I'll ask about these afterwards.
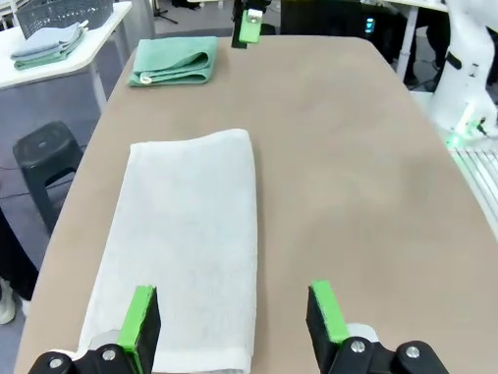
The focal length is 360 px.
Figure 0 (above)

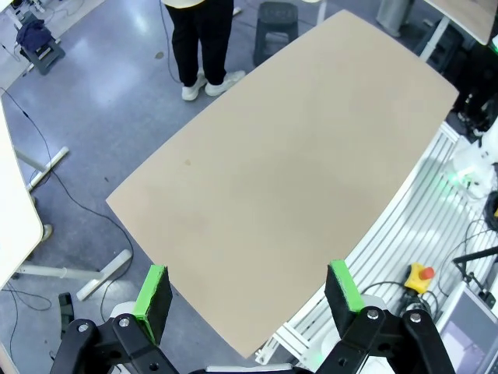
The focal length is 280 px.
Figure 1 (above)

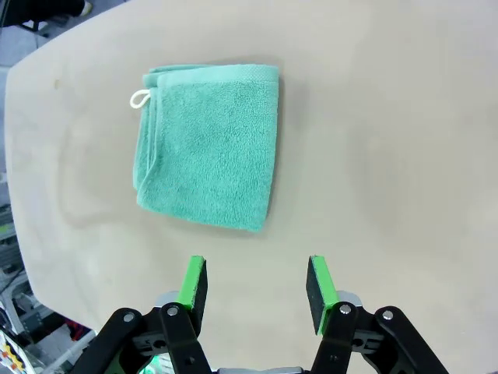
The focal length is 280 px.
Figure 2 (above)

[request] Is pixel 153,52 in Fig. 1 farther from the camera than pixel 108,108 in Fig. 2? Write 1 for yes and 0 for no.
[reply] 1
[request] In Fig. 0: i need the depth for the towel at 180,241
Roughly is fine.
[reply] 411mm.
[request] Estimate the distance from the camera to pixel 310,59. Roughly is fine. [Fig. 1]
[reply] 904mm.
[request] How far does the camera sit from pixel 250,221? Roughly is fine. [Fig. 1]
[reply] 740mm.
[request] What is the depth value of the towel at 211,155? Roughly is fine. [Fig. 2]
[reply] 323mm.
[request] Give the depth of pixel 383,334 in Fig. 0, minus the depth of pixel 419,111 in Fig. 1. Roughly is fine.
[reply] -497mm.
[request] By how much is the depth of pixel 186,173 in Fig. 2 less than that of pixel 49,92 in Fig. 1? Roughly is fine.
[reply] 1752mm.
